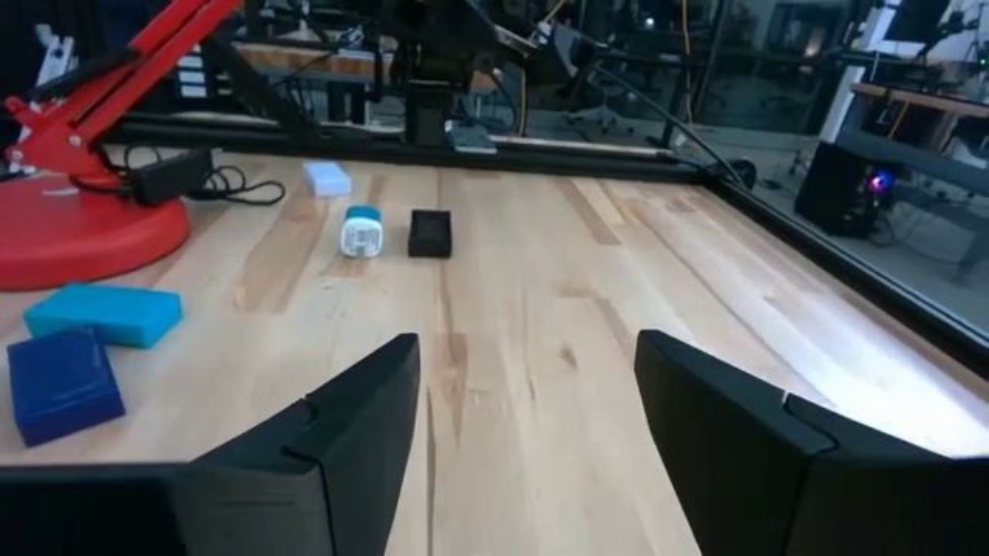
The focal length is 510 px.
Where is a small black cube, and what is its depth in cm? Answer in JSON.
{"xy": [431, 233], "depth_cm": 40.3}
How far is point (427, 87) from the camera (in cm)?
56.9
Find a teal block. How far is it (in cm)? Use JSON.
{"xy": [104, 311], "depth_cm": 26.7}
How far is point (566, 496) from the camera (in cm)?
21.4
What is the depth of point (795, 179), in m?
3.60
